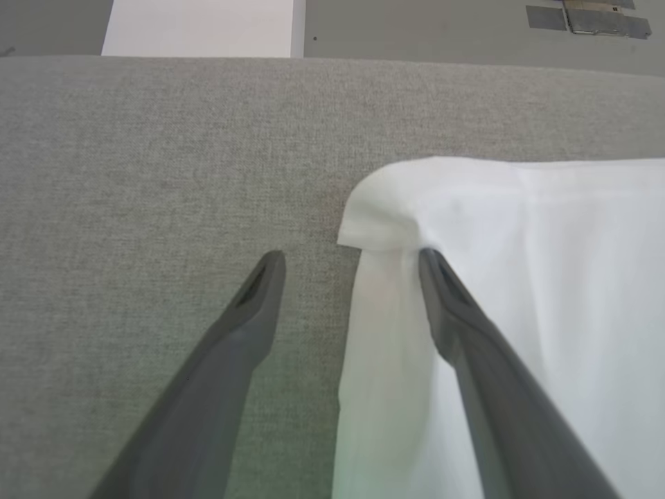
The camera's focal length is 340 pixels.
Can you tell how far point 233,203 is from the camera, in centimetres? About 12.9 cm
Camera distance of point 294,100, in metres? About 0.140 m
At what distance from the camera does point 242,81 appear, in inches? About 5.5 in
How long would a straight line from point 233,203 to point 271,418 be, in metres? About 0.076 m
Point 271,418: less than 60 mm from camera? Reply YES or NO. NO
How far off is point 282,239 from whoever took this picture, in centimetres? About 12.7 cm
